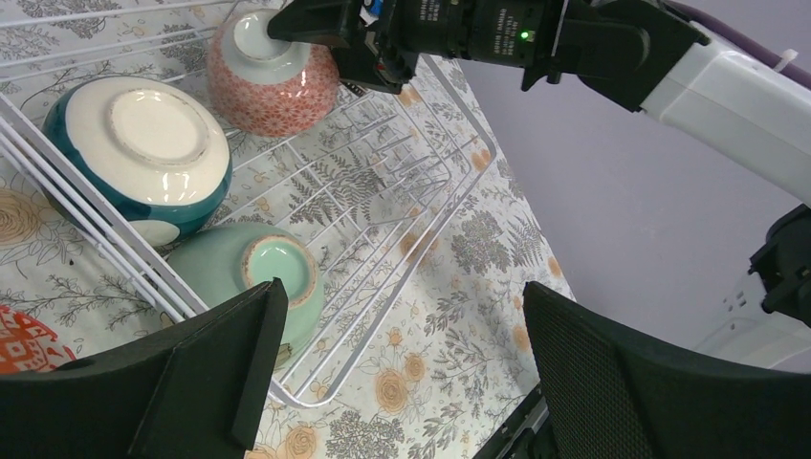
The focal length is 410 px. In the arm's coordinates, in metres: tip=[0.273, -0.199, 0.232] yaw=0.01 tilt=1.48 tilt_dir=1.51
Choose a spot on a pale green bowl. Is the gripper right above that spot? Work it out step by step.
Pale green bowl: pixel (234, 255)
Going straight down, the gripper lands at: (195, 389)
Error right in the image ~ -0.020 m (as if seen from straight overhead; perspective puts the point's pixel right of the landing spot)
Error up in the image ~ 0.067 m
Image right, in the arm's axes = (cos(yaw), sin(yaw)) = (cos(0.01), sin(0.01)) = (1.000, 0.010)
Image up, in the arm's axes = (-sin(yaw), cos(yaw)) = (-0.010, 1.000)
Move = error right * image right + error up * image up = -0.020 * (1.000, 0.010) + 0.067 * (-0.010, 1.000) = (-0.021, 0.067) m
Target = tip + move = (0.273, -0.199) + (-0.021, 0.067) = (0.252, -0.132) m
Length of the move = sqrt((-0.021)**2 + 0.067**2) = 0.070 m
Lined up (within 0.02 m)? 0.070 >= 0.02, so no
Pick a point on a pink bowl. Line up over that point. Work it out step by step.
Pink bowl: pixel (272, 76)
Going straight down, the gripper lands at: (195, 389)
Error right in the image ~ -0.035 m (as if seen from straight overhead; perspective puts the point's pixel right of the landing spot)
Error up in the image ~ 0.219 m
Image right, in the arm's axes = (cos(yaw), sin(yaw)) = (cos(0.01), sin(0.01)) = (1.000, 0.010)
Image up, in the arm's axes = (-sin(yaw), cos(yaw)) = (-0.010, 1.000)
Move = error right * image right + error up * image up = -0.035 * (1.000, 0.010) + 0.219 * (-0.010, 1.000) = (-0.037, 0.219) m
Target = tip + move = (0.273, -0.199) + (-0.037, 0.219) = (0.236, 0.020) m
Length of the move = sqrt((-0.037)**2 + 0.219**2) = 0.222 m
Lined up to begin with (within 0.02 m)? 0.222 >= 0.02, so no
